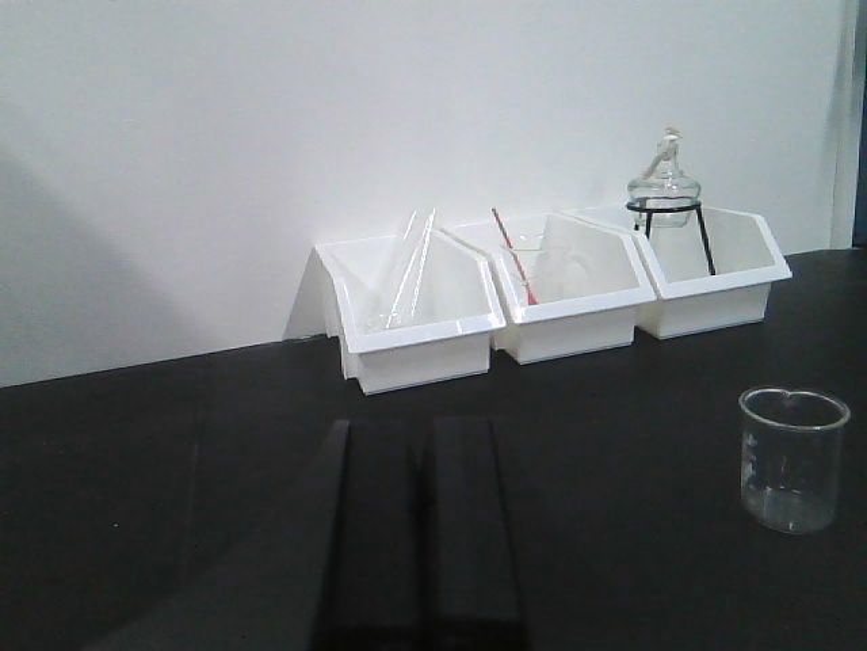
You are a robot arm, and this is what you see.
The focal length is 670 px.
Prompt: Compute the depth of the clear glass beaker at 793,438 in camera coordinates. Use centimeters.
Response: 37.7

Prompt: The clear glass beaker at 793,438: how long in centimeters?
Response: 8.9

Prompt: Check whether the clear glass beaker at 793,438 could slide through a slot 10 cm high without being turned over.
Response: Yep.

